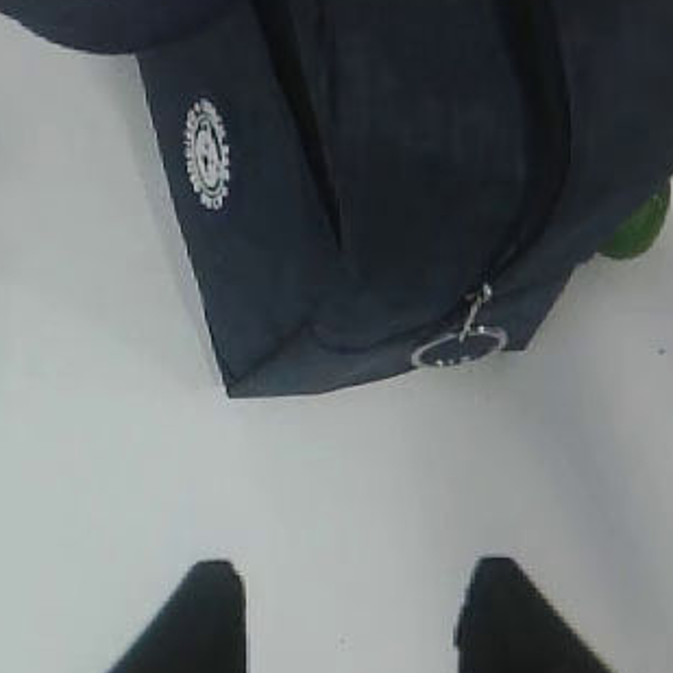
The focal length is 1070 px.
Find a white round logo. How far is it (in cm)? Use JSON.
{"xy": [207, 140], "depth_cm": 36.3}
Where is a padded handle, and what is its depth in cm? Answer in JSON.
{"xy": [77, 18], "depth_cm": 28.5}
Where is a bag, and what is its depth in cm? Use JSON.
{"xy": [425, 79], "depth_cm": 25.5}
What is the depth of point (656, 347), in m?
0.45
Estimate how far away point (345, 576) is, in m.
0.40
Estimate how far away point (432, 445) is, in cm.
42.1
